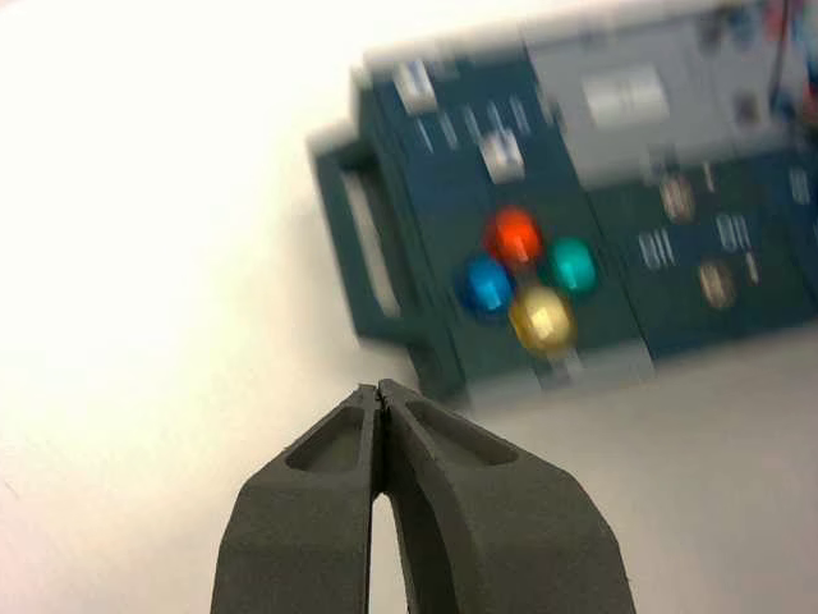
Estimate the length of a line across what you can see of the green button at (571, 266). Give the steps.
True size ≈ 2.3 cm
Edges: (553, 271), (593, 261)
Apparent size = √((593 − 553)² + (271 − 261)²) = 41 px
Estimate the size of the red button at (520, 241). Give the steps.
True size ≈ 3.2 cm
Edges: (491, 222), (540, 255)
Apparent size = √((540 − 491)² + (255 − 222)²) = 59 px
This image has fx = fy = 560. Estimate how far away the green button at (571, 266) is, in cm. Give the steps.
Depth = focal length × true size ÷ apparent size = 560 × 2.3 ÷ 41 = 31.4 cm
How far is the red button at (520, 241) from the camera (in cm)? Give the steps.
Depth = focal length × true size ÷ apparent size = 560 × 3.2 ÷ 59 = 30.4 cm
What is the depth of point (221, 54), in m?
0.448
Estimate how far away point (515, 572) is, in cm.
6.9
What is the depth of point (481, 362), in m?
0.288
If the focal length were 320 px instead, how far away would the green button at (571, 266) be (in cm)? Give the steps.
Depth = focal length × true size ÷ apparent size = 320 × 2.3 ÷ 41 = 18.0 cm
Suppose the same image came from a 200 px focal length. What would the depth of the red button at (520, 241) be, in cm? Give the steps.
Depth = focal length × true size ÷ apparent size = 200 × 3.2 ÷ 59 = 10.8 cm
